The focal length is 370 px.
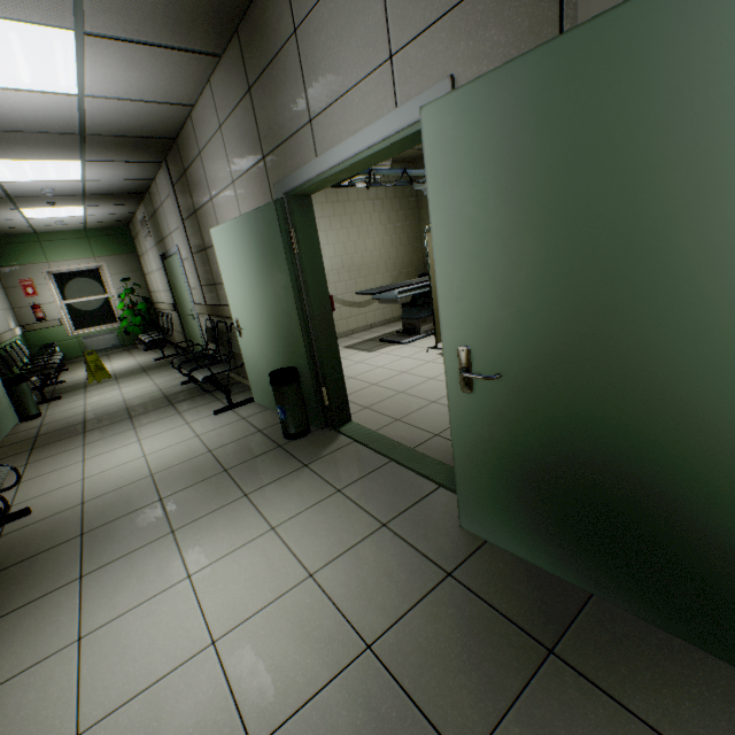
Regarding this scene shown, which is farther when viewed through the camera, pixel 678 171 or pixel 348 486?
pixel 348 486

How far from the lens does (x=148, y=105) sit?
3.69 meters

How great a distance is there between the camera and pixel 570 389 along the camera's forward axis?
1.36m

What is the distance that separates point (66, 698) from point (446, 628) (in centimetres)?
159

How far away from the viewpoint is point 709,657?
4.27 ft

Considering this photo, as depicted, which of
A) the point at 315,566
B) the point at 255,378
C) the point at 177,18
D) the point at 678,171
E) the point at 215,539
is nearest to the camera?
the point at 678,171

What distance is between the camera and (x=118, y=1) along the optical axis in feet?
7.64

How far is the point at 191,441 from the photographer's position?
377 centimetres

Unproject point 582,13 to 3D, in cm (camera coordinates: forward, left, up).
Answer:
(114, -67, 110)

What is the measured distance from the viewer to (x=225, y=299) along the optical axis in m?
5.06

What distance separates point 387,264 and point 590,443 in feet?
23.6

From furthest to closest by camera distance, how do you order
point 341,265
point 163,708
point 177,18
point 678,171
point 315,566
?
point 341,265, point 177,18, point 315,566, point 163,708, point 678,171

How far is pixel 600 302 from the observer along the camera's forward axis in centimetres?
120

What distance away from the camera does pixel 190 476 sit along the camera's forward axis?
10.2 feet

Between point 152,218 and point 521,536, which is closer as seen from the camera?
point 521,536

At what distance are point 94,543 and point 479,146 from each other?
3159 millimetres

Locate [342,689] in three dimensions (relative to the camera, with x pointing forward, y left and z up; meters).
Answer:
(1.38, 0.09, -1.21)

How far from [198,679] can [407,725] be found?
2.84 feet

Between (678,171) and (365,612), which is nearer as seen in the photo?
(678,171)

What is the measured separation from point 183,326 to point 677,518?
864cm

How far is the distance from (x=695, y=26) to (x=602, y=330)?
30.3 inches

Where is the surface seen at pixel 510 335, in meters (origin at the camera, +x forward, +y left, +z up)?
(1.47, -0.57, 0.13)

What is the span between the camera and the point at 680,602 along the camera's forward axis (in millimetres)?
1305
